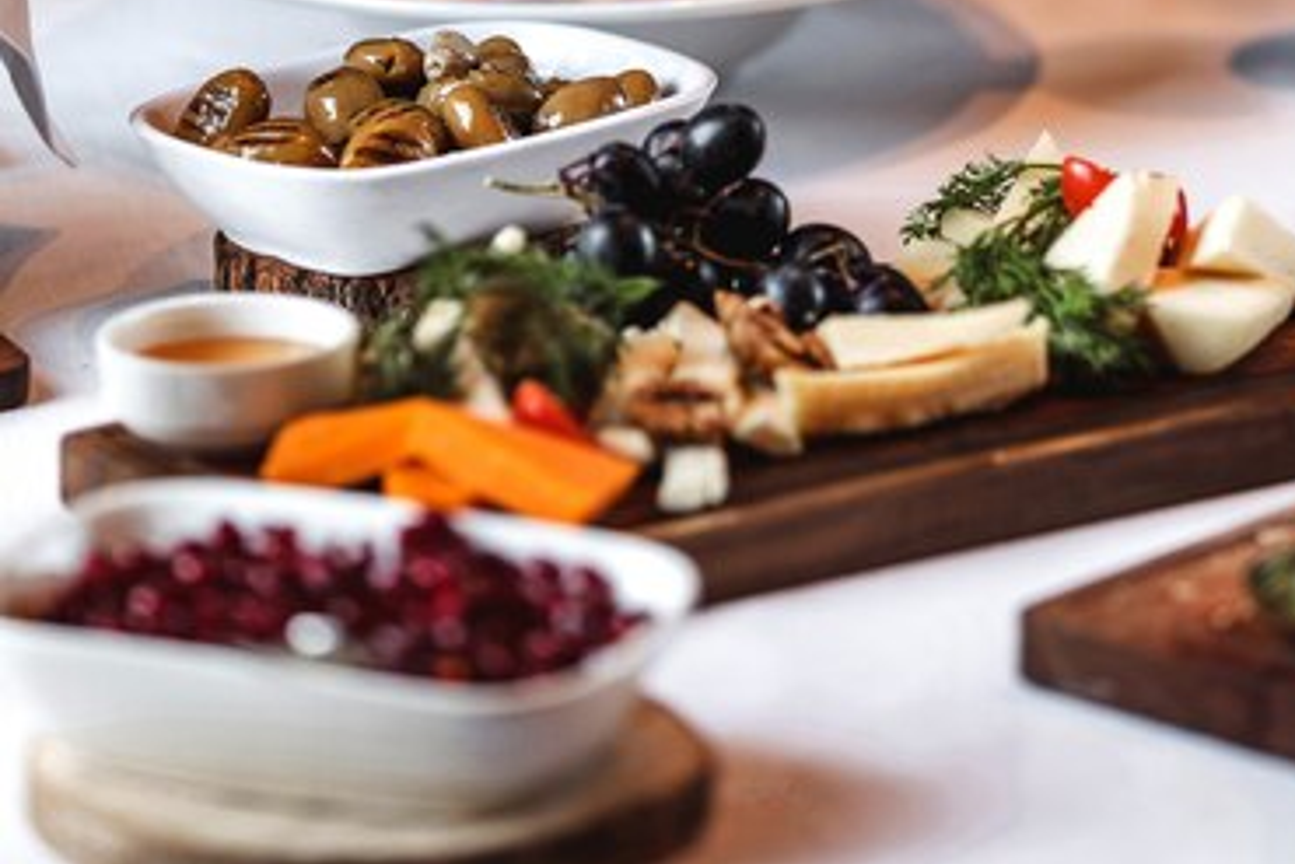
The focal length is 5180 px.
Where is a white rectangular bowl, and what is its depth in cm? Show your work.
Position in the image: (418, 187)
Edges: (201, 208), (712, 89)
Size in the image = √((712 - 201)² + (208 - 89)²) = 525 px
Actual size ≈ 13.2 cm
Depth = focal length · actual size / size in the image = 5180 · 13.2 / 525 = 130.2 cm
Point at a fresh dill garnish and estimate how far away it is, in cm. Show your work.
Position in the image: (505, 323)
Edges: (369, 341), (652, 292)
Size in the image = √((652 - 369)² + (341 - 292)²) = 287 px
Actual size ≈ 6.7 cm
Depth = focal length · actual size / size in the image = 5180 · 6.7 / 287 = 120.9 cm
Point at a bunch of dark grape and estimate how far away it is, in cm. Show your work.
Position in the image: (722, 225)
Edges: (561, 169), (925, 306)
Size in the image = √((925 - 561)² + (306 - 169)²) = 389 px
Actual size ≈ 9.6 cm
Depth = focal length · actual size / size in the image = 5180 · 9.6 / 389 = 127.8 cm
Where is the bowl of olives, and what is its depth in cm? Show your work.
Position in the image: (411, 134)
Edges: (166, 176), (712, 85)
Size in the image = √((712 - 166)² + (176 - 85)²) = 554 px
Actual size ≈ 14.2 cm
Depth = focal length · actual size / size in the image = 5180 · 14.2 / 554 = 132.8 cm
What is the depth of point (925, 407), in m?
1.210
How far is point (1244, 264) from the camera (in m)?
1.277
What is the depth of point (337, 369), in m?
1.198
